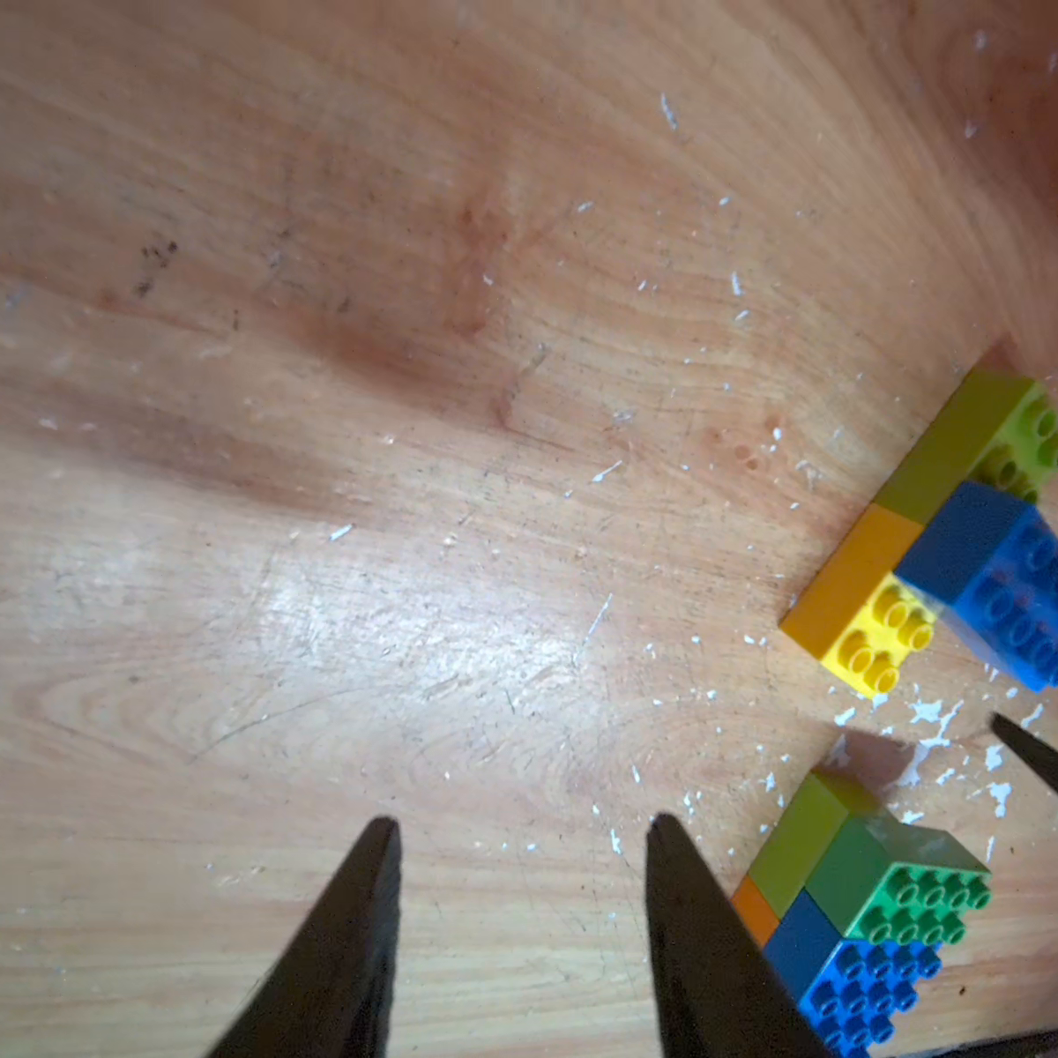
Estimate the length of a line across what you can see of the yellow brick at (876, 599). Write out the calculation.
Physical size ≈ 3.8 cm
Endpoints: (826, 561), (929, 640)
Size in pixels = sqrt((929 - 826)^2 + (640 - 561)^2) = 130 px
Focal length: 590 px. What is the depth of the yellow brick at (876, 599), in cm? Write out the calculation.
Distance from the camera = focal length * physical size / size in pixels = 590 * 3.8 / 130 = 17.2 cm
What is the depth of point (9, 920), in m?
0.14
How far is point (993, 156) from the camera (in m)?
0.16
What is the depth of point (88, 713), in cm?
13.1
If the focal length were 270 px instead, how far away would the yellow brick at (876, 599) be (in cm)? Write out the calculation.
Distance from the camera = focal length * physical size / size in pixels = 270 * 3.8 / 130 = 7.9 cm
